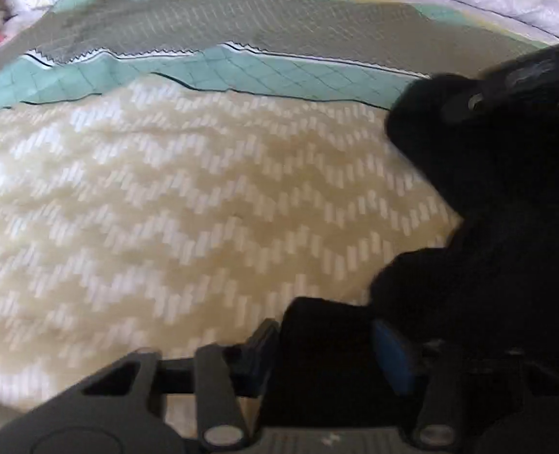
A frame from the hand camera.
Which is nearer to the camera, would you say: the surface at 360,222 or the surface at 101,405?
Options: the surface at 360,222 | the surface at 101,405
the surface at 101,405
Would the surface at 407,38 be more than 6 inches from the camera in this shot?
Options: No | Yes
Yes
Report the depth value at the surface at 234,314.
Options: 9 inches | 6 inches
6 inches
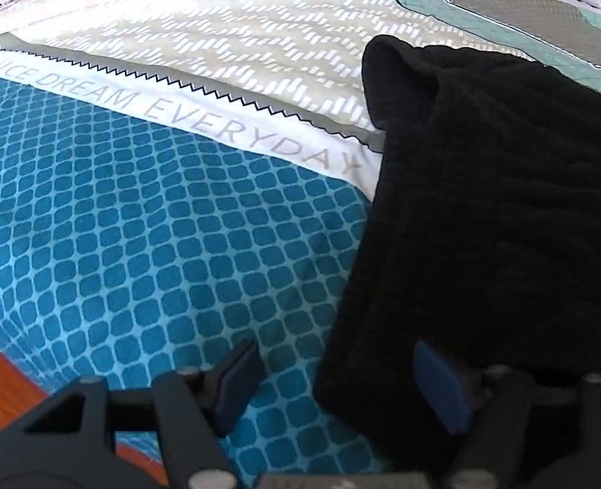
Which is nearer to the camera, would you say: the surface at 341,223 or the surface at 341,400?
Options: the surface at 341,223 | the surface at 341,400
the surface at 341,400
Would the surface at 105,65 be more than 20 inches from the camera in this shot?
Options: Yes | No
No
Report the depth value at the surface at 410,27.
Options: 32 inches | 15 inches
15 inches
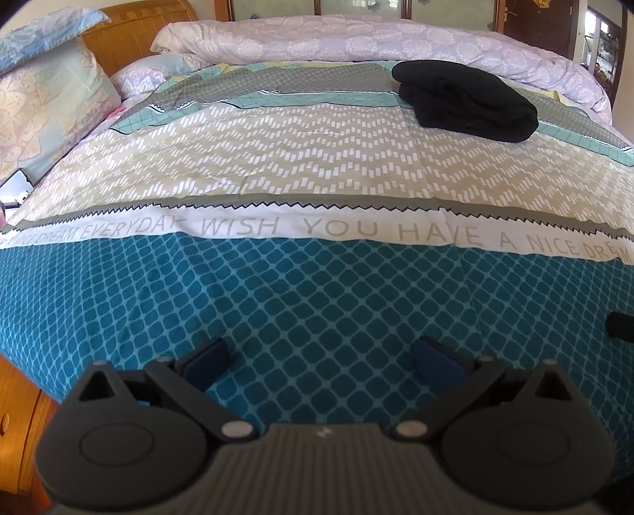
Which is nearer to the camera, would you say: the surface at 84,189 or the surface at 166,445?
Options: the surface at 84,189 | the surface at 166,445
the surface at 166,445
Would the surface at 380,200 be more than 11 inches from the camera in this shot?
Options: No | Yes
No
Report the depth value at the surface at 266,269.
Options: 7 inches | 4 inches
7 inches
